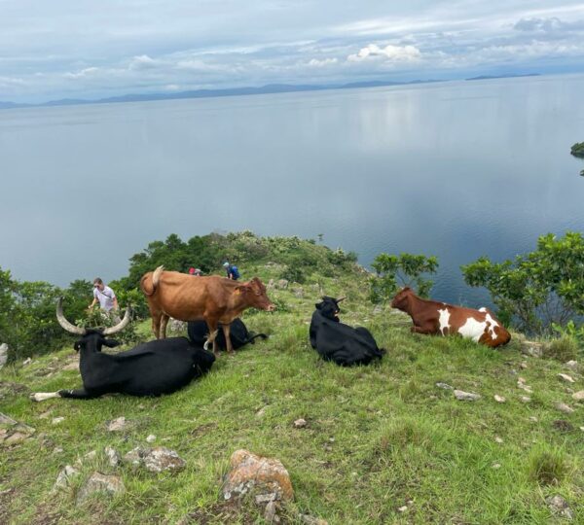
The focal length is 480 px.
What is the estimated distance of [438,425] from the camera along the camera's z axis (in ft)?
17.3

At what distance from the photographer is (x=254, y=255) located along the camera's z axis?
28.0m

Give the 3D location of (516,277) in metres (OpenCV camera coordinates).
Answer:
(5.41, 0.36, 11.59)

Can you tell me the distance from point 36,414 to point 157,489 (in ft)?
10.7

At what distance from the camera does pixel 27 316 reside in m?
14.7

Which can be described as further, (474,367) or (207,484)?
(474,367)

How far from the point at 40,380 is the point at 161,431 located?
139 inches

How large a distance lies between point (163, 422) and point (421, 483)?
3294mm

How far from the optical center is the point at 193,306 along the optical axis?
847cm

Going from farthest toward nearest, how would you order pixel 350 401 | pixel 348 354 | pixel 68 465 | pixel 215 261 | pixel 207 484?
pixel 215 261 → pixel 348 354 → pixel 350 401 → pixel 68 465 → pixel 207 484

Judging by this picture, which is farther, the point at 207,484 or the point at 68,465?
the point at 68,465

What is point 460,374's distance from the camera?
7164mm

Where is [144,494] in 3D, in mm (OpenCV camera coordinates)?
(-1284, 2022, 4188)

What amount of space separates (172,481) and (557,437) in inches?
168

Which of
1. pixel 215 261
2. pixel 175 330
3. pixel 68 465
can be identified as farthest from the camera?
pixel 215 261

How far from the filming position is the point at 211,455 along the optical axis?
5.01 meters

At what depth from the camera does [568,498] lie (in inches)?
156

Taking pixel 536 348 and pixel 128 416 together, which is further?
pixel 536 348

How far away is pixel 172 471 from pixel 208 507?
89 centimetres

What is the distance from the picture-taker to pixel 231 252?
27.4 metres

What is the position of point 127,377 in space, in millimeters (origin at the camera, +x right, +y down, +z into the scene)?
(-2367, 1664, 6938)

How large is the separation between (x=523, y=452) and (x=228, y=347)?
16.8ft

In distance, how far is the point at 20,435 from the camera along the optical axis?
19.3 feet
